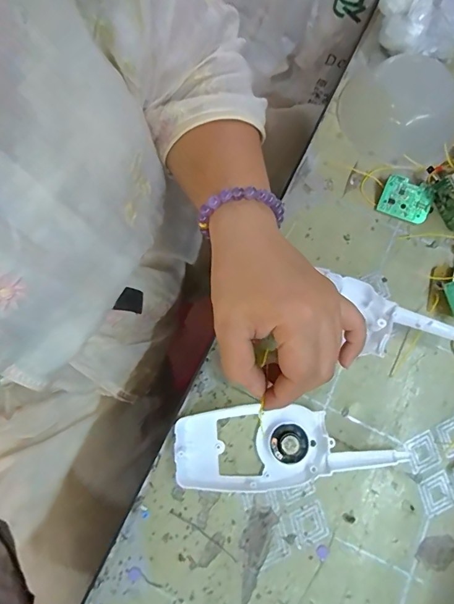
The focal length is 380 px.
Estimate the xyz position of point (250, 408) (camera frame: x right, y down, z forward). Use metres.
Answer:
(0.018, 0.081, 0.292)

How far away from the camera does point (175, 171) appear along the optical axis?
1.089 feet

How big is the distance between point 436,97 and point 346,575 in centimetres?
38.9

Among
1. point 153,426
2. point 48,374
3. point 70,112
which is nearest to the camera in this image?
point 70,112

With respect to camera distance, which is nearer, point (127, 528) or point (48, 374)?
point (127, 528)

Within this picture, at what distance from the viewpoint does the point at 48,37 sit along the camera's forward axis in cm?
18.5

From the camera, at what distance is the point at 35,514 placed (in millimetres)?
379

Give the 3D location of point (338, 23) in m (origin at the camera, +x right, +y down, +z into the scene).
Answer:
(0.131, -0.330, 0.454)

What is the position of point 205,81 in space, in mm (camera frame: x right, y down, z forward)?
(-17, -171, 298)

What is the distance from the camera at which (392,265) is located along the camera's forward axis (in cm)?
33.0

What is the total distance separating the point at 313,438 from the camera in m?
0.29

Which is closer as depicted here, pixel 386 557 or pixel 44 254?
pixel 44 254

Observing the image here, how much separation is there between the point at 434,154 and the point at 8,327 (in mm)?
362

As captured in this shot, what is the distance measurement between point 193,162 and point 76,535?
363 mm

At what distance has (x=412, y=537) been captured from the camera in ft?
0.92

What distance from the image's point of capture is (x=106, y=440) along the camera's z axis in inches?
16.10

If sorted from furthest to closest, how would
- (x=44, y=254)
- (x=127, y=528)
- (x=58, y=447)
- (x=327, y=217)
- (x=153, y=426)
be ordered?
1. (x=153, y=426)
2. (x=58, y=447)
3. (x=327, y=217)
4. (x=127, y=528)
5. (x=44, y=254)

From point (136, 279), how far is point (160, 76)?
0.16m

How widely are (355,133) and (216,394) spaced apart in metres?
0.27

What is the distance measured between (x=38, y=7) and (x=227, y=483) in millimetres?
301

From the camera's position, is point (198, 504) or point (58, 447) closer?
point (198, 504)

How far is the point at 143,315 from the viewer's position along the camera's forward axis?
0.37m

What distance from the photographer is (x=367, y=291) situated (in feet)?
1.02
